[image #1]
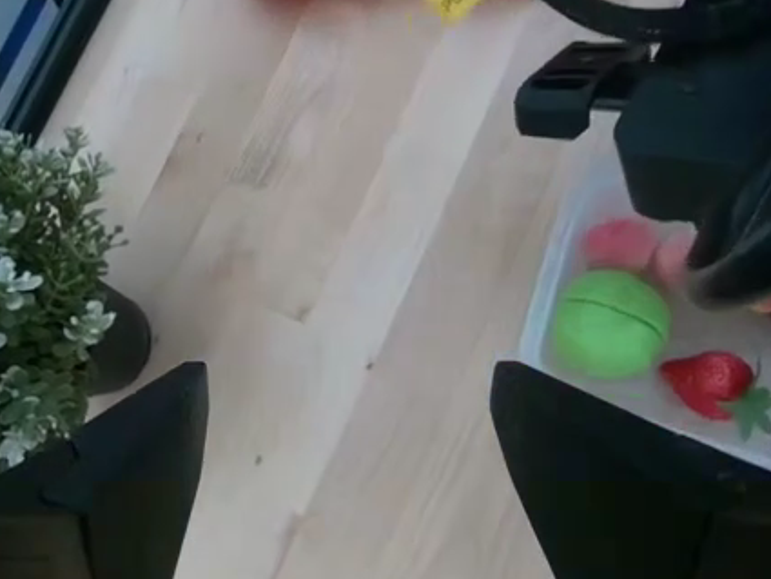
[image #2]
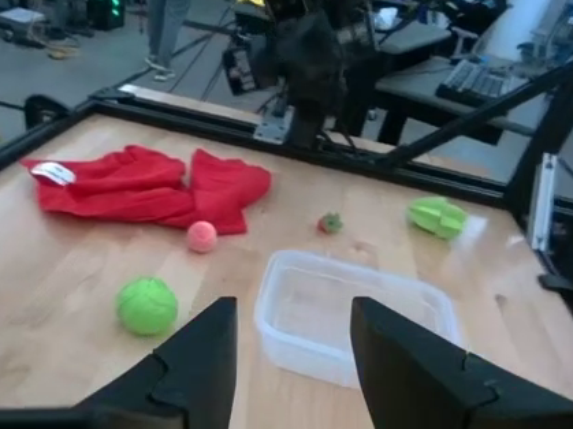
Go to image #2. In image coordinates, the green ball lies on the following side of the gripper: left.
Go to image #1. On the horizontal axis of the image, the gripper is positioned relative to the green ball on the left.
